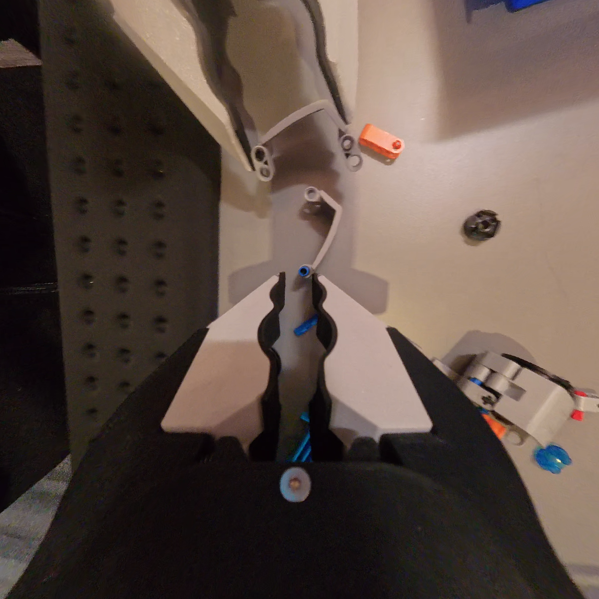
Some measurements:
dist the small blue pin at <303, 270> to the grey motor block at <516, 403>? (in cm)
They're about 11.8cm apart.
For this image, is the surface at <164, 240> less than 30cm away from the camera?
yes
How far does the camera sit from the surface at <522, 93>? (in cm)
The surface at <522, 93> sits about 13.4cm away.
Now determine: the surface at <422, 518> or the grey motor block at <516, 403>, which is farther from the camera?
Farther: the grey motor block at <516, 403>
